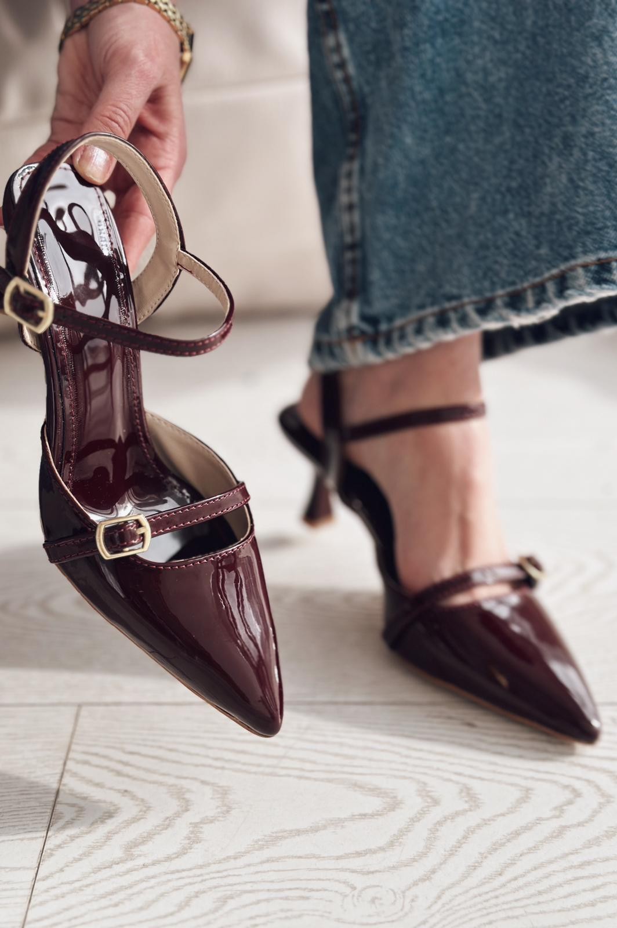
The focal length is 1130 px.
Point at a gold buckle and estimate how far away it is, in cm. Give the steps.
Position in the image: (126, 550)
Endpoints: (97, 544), (151, 529)
Size in pixels = √((151 - 97)² + (544 - 529)²) = 56 px
Physical size ≈ 2.1 cm
Distance from the camera = focal length · physical size / size in pixels = 1130 · 2.1 / 56 = 42.4 cm
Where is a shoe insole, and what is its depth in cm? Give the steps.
Position in the image: (102, 374)
Endpoints: (30, 168), (155, 561)
Size in pixels = √((155 - 30)² + (561 - 168)²) = 412 px
Physical size ≈ 17.1 cm
Distance from the camera = focal length · physical size / size in pixels = 1130 · 17.1 / 412 = 46.9 cm
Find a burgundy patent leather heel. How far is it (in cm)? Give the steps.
Position in the image: (439, 627)
Endpoints: (294, 408), (587, 742)
Size in pixels = √((587 - 294)² + (742 - 408)²) = 444 px
Physical size ≈ 21.0 cm
Distance from the camera = focal length · physical size / size in pixels = 1130 · 21.0 / 444 = 53.4 cm
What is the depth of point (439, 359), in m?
0.563
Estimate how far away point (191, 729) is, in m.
0.518
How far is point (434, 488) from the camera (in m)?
0.561
